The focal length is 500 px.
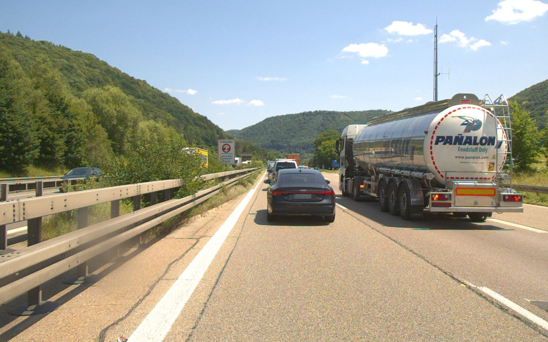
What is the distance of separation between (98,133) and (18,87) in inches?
637

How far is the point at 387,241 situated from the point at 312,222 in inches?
136

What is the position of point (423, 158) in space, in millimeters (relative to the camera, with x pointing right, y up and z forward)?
(4087, 337, 13482)

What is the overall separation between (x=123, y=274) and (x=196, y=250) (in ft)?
7.14

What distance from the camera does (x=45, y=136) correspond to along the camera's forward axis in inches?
2090

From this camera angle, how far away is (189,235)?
36.0 feet

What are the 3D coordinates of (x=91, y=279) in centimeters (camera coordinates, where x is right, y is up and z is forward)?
(-237, -135, 655)

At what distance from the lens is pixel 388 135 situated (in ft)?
56.8

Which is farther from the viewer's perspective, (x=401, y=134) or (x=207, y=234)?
(x=401, y=134)

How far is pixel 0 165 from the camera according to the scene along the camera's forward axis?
149 ft

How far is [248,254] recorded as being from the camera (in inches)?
341

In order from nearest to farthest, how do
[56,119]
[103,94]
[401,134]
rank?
1. [401,134]
2. [56,119]
3. [103,94]

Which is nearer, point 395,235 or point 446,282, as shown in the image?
point 446,282

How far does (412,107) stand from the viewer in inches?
684

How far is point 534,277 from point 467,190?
17.2 feet

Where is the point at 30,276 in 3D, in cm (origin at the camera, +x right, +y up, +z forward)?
(-209, -86, 432)

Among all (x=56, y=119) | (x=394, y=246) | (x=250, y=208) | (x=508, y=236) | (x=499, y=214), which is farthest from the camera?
(x=56, y=119)

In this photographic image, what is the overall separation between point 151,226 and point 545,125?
3301cm

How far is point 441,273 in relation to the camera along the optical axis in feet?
23.6

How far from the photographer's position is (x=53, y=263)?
4818 millimetres

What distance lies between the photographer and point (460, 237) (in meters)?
10.9

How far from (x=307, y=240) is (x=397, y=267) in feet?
9.40

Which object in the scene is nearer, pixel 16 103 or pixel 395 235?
pixel 395 235
